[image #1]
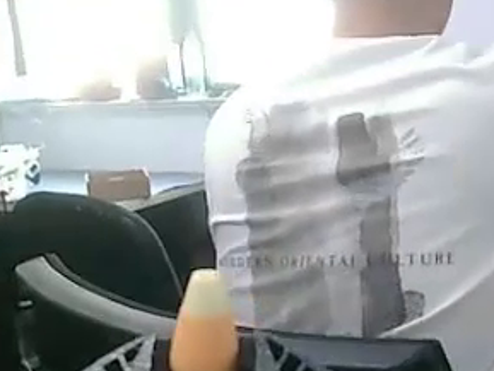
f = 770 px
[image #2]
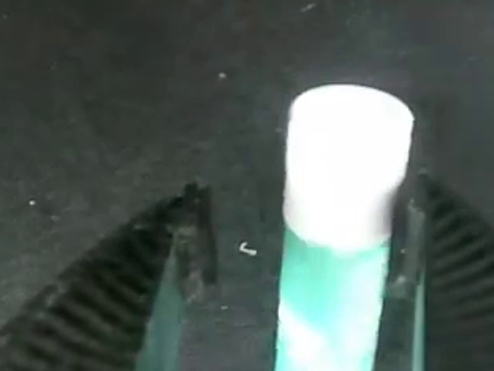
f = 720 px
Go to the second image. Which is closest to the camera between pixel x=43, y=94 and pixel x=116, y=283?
pixel x=116, y=283

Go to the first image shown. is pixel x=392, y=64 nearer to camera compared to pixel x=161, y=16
yes

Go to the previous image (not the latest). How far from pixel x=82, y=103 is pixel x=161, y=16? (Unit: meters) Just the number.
0.46

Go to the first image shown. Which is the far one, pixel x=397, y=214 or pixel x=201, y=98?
pixel x=201, y=98

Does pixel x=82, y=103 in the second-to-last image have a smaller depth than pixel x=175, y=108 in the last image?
no

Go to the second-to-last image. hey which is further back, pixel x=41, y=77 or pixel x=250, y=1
pixel x=41, y=77

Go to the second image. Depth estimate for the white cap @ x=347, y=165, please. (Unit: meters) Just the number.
0.12

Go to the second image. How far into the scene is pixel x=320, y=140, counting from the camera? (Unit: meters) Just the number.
0.12

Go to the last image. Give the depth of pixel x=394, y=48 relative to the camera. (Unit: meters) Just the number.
0.12

